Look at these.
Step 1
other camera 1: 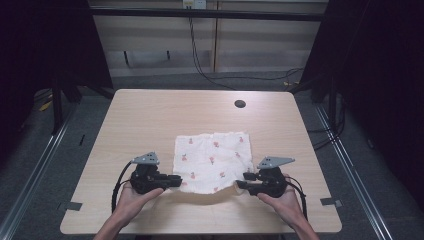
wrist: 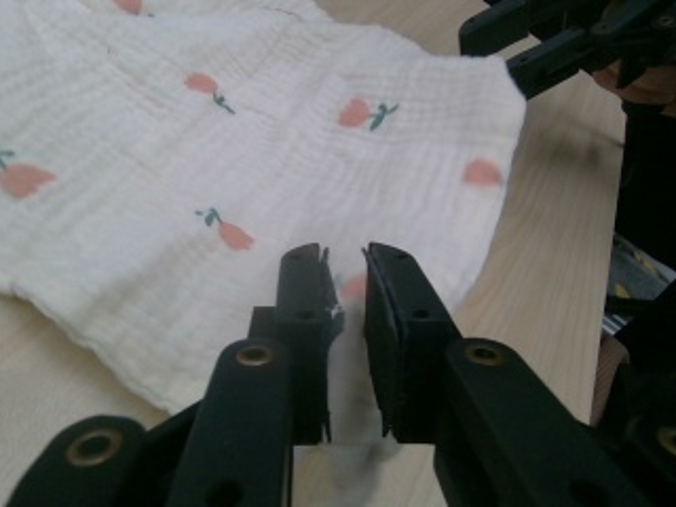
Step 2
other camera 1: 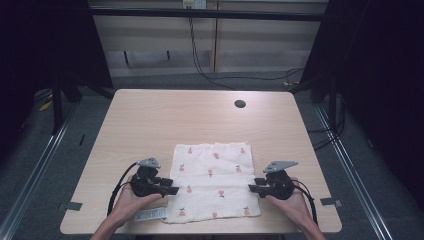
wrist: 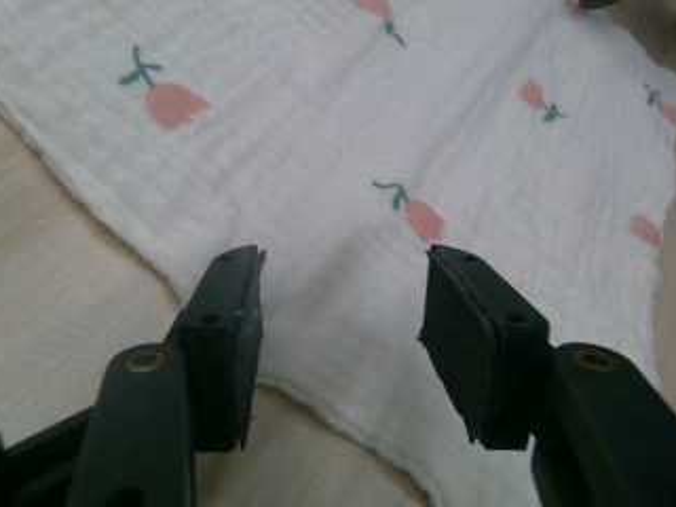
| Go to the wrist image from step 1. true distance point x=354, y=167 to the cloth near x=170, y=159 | 0.083 meters |
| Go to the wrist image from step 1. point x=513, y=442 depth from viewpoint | 0.055 meters |
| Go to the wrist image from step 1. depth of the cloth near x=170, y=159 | 0.195 meters |
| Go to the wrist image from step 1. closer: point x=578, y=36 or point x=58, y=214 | point x=58, y=214 |
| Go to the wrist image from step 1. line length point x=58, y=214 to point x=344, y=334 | 0.116 meters |
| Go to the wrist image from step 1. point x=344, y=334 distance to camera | 0.125 meters |
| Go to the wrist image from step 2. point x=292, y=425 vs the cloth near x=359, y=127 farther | the cloth near x=359, y=127 |
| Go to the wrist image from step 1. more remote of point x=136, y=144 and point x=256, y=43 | point x=256, y=43 |
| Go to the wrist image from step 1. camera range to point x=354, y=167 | 0.217 meters |
